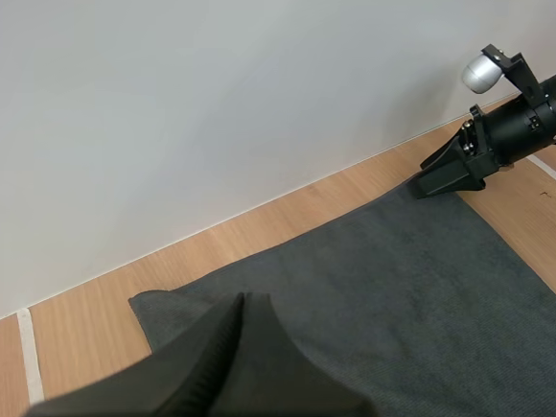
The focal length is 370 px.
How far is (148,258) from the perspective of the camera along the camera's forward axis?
0.41 meters

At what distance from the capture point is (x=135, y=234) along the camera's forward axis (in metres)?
0.38

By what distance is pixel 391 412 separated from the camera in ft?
0.98

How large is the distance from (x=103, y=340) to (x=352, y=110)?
34.5 cm

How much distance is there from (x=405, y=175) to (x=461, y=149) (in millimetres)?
97

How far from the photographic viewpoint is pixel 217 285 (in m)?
0.39

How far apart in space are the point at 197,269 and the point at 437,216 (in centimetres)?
27.7

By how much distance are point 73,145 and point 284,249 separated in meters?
0.23

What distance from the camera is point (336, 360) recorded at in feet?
1.09

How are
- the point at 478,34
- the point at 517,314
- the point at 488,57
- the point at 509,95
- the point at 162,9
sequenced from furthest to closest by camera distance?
the point at 509,95
the point at 478,34
the point at 517,314
the point at 488,57
the point at 162,9

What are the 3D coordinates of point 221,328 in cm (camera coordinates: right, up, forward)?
(-1.4, -2.9, 9.0)

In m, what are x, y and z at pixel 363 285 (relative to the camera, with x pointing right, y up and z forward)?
(0.088, -0.079, 0.380)

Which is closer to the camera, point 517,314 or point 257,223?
point 517,314

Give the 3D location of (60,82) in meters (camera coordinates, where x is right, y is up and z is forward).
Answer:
(-0.139, 0.080, 0.240)

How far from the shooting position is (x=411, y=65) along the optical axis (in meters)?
0.40

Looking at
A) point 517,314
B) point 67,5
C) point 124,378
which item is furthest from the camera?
point 517,314

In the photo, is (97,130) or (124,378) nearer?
(124,378)

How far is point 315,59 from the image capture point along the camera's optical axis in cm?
32.8

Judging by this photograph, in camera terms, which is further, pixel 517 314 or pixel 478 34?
pixel 478 34

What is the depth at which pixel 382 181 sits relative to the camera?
1.512ft

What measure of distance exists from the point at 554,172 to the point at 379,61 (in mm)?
281

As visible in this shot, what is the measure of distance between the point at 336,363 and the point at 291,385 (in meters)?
0.29

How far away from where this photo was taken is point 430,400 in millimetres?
303
